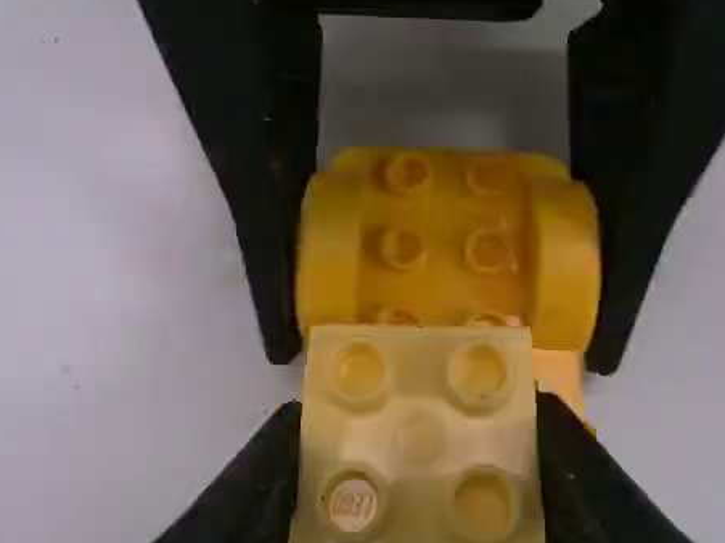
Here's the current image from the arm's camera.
**Estimate the camera's range to the yellow studded block at x=420, y=466. Answer in centimetres. No need to be exact. Just the number.**
8

